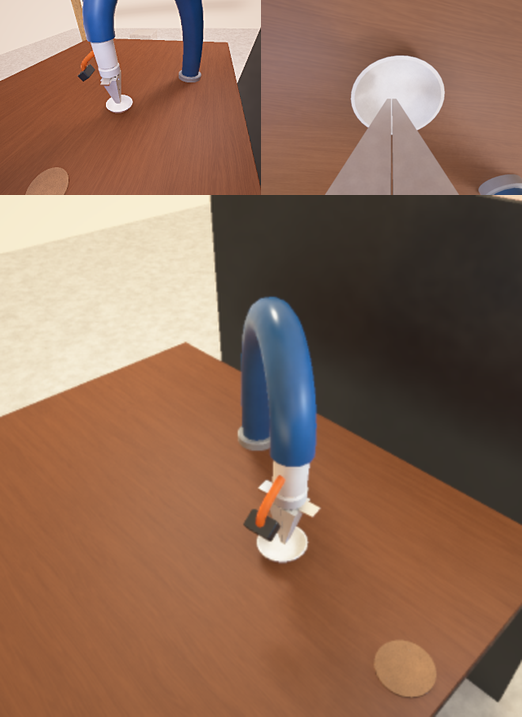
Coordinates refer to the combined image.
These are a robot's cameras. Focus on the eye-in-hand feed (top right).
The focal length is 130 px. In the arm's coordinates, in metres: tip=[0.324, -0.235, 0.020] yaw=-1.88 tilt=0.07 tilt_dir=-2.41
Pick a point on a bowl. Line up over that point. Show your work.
Bowl: at (401, 85)
Spot straight below the gripper: (390, 92)
Gap right in the image ≈ 0.012 m
Gap up in the image ≈ 0.008 m
Image right, in the arm's axes = (cos(yaw), sin(yaw)) = (cos(-1.88), sin(-1.88)) = (-0.304, -0.953)
Image up, in the arm's axes = (-sin(yaw), cos(yaw)) = (0.953, -0.304)
Move = gap right · image right + gap up · image up = 0.012 · (-0.304, -0.953) + 0.008 · (0.953, -0.304) = (0.004, -0.014) m
Target = tip + move = (0.324, -0.235) + (0.004, -0.014) = (0.328, -0.249) m
Distance to move = √(0.004² + (-0.014)²) = 0.015 m
Lined up before moving (within 0.02 m)? 0.015 < 0.02, so yes
